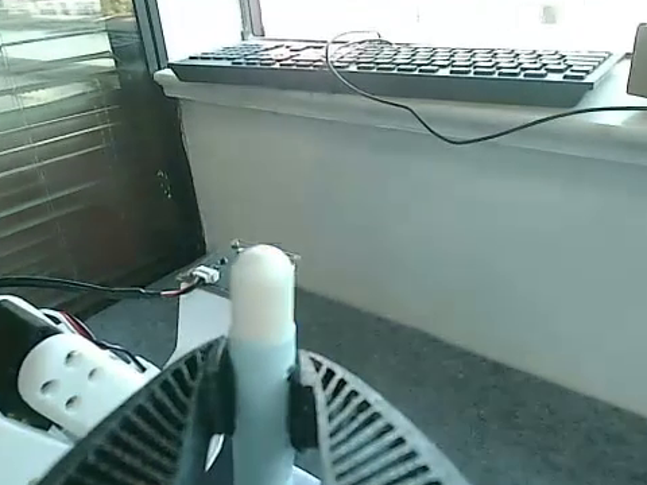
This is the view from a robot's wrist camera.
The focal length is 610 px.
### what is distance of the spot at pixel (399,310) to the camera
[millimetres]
667 millimetres.

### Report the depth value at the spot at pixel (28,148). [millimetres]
696 millimetres.

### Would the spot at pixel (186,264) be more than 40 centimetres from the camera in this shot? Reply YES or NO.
YES.

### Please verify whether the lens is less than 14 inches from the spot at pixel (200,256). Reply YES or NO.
NO.

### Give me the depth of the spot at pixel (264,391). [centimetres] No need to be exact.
12 centimetres.

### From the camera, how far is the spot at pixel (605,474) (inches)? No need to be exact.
19 inches.

